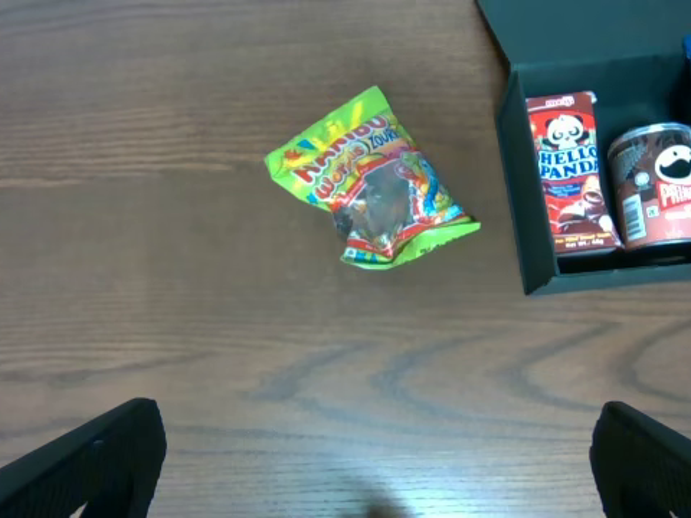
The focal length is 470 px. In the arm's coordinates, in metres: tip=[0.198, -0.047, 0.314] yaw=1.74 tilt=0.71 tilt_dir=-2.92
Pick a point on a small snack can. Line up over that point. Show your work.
Small snack can: at (665, 217)
Going straight down, the gripper lands at: (387, 392)
Gap right in the picture: about 0.218 m
Gap up in the picture: about 0.134 m
Picture right, in the arm's axes = (cos(yaw), sin(yaw)) = (cos(1.74), sin(1.74)) = (-0.168, 0.986)
Picture up, in the arm's axes = (-sin(yaw), cos(yaw)) = (-0.986, -0.168)
Move = gap right * picture right + gap up * picture up = 0.218 * (-0.168, 0.986) + 0.134 * (-0.986, -0.168) = (-0.169, 0.192) m
New position = tip + move = (0.198, -0.047) + (-0.169, 0.192) = (0.029, 0.145) m
Distance to move = sqrt((-0.169)^2 + 0.192^2) = 0.256 m
Already lined up (within 0.02 m)? 0.256 >= 0.02, so no
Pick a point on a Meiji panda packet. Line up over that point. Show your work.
Meiji panda packet: at (563, 124)
Going straight down, the gripper lands at: (387, 392)
Gap right in the picture: about 0.150 m
Gap up in the picture: about 0.224 m
Picture right, in the arm's axes = (cos(yaw), sin(yaw)) = (cos(1.74), sin(1.74)) = (-0.168, 0.986)
Picture up, in the arm's axes = (-sin(yaw), cos(yaw)) = (-0.986, -0.168)
Move = gap right * picture right + gap up * picture up = 0.150 * (-0.168, 0.986) + 0.224 * (-0.986, -0.168) = (-0.246, 0.110) m
New position = tip + move = (0.198, -0.047) + (-0.246, 0.110) = (-0.048, 0.063) m
Distance to move = sqrt((-0.246)^2 + 0.110^2) = 0.269 m
Already lined up (within 0.02 m)? 0.269 >= 0.02, so no
